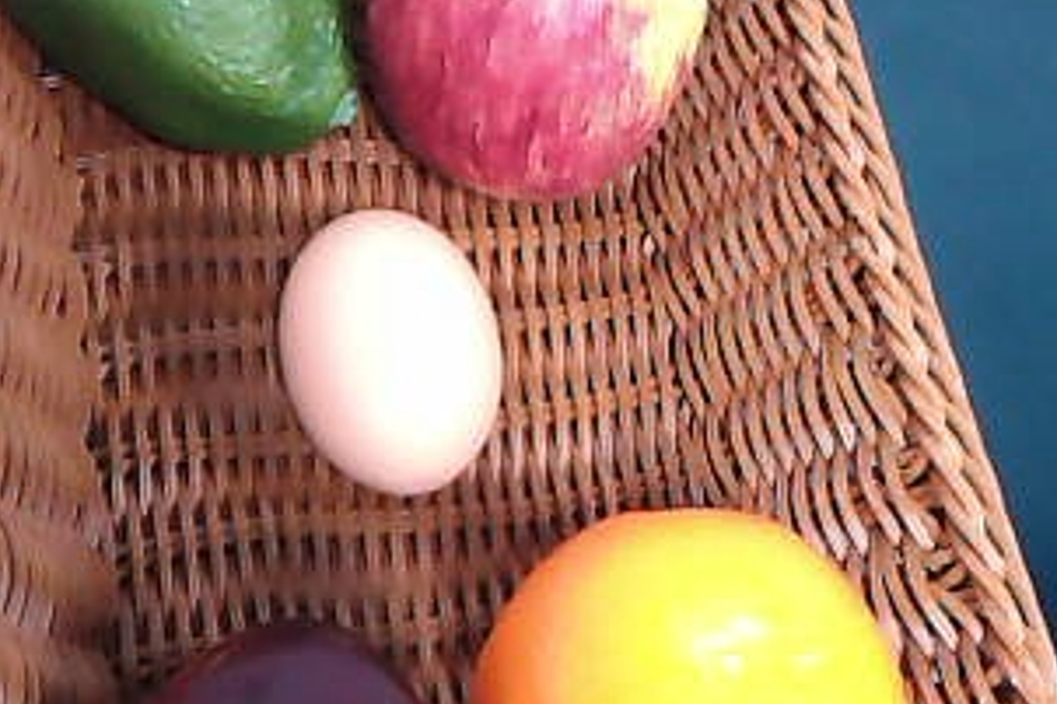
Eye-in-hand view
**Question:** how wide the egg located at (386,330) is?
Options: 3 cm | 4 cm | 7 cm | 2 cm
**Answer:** 4 cm

